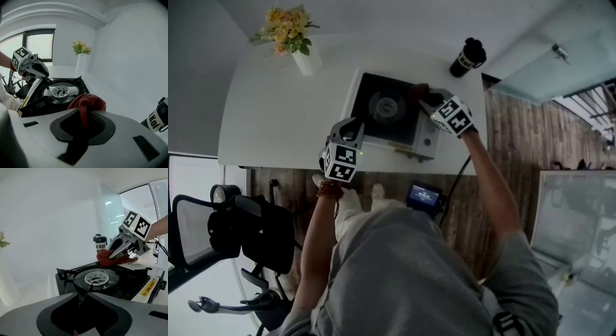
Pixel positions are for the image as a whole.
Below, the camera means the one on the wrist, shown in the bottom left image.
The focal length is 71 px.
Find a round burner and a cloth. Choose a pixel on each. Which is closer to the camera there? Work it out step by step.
Round burner: pixel (97, 277), depth ~ 20.9 cm
Cloth: pixel (107, 260), depth ~ 26.0 cm
Compare the depths: 20.9 < 26.0
Closer: round burner
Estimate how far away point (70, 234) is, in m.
1.03
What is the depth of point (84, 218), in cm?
111.7
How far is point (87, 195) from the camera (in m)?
1.09
